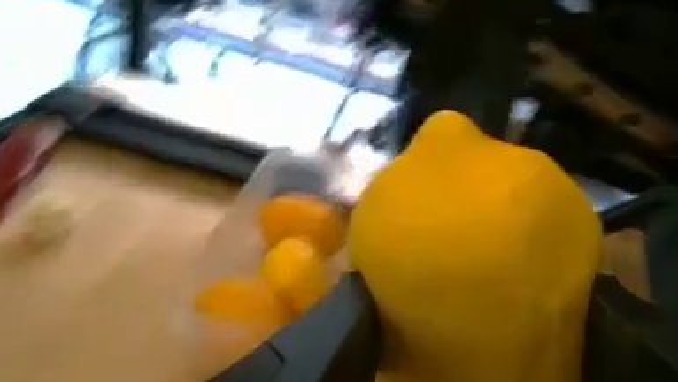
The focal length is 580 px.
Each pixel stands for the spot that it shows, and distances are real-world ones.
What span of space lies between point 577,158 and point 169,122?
1.651 ft

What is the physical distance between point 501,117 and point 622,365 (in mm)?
88

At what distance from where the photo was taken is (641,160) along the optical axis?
19.9 cm

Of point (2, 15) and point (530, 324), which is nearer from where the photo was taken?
point (530, 324)

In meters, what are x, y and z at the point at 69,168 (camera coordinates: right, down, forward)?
(-0.235, -0.019, 0.548)

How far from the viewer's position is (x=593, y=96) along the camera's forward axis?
0.610 ft

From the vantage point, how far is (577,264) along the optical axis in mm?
88

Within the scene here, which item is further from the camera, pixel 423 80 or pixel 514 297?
pixel 423 80

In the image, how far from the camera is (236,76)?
115.78 inches

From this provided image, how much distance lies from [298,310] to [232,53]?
2743 mm

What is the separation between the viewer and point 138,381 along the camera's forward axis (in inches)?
14.56

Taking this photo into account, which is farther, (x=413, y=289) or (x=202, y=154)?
(x=202, y=154)

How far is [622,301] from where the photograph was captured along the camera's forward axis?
0.08 m

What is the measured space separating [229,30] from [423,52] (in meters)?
3.04

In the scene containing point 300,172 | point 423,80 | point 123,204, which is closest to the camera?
point 423,80

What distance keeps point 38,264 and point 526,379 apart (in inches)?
16.74

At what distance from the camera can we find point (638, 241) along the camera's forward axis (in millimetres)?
558

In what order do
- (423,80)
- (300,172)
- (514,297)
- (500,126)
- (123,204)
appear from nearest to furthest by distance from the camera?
(514,297) → (500,126) → (423,80) → (123,204) → (300,172)

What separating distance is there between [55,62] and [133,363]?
273.6 centimetres

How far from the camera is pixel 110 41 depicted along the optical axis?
2.93 m

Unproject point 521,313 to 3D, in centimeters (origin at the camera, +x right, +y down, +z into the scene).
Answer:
(2.8, 1.9, 8.4)

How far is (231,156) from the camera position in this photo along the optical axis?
24.01 inches

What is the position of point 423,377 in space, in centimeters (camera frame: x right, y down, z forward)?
(1.4, 3.1, 9.5)
